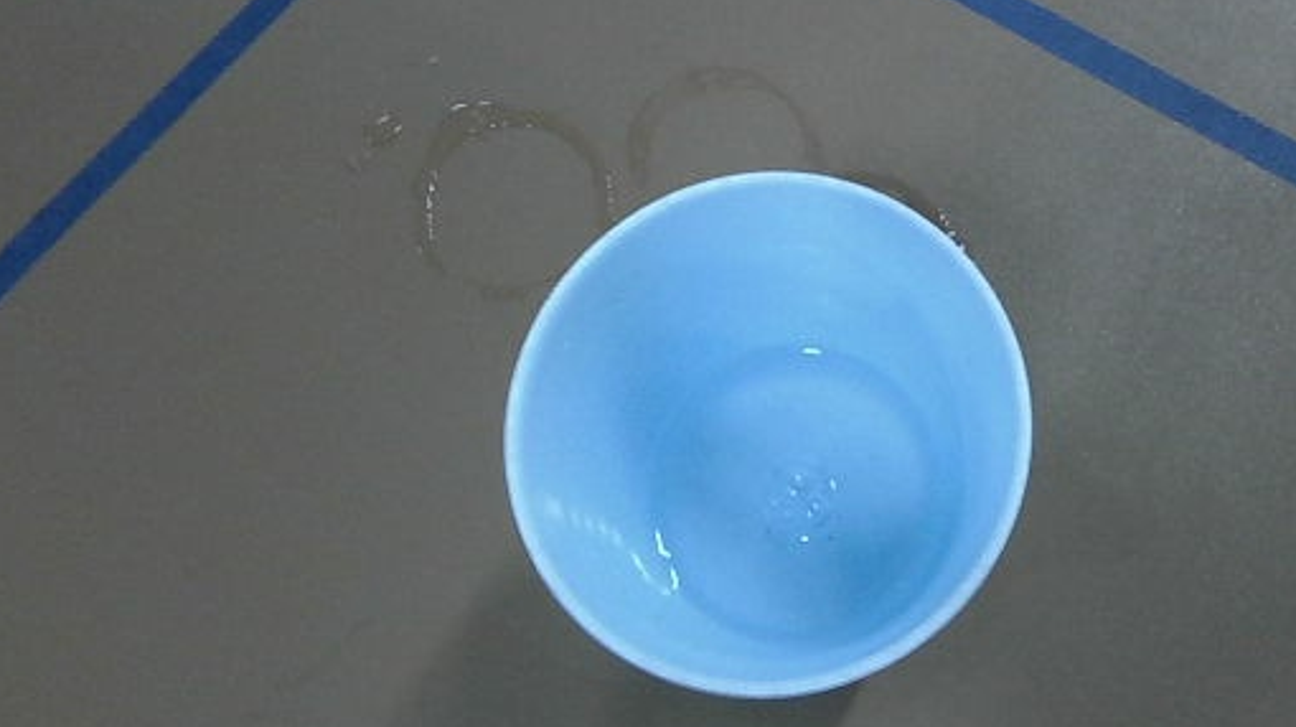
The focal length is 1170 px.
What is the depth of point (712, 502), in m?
0.242
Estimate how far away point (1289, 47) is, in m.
0.280
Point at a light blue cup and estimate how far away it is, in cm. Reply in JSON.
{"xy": [768, 415], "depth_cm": 24.9}
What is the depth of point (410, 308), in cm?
27.1
